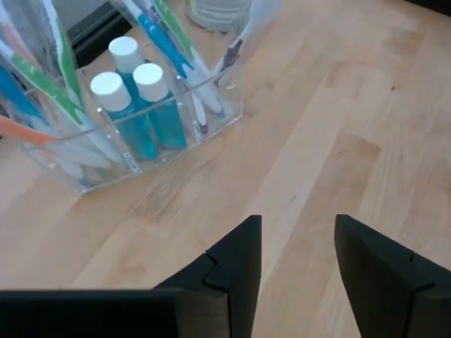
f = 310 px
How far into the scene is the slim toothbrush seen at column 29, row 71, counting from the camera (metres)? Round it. It's 0.20 m away.
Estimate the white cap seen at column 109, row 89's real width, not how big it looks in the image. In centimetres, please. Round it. 2 cm or so.
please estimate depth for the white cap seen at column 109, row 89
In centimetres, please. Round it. Looks like 22 cm.
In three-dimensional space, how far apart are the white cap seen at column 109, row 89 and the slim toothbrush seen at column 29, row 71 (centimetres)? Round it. Around 5 cm, point to point.
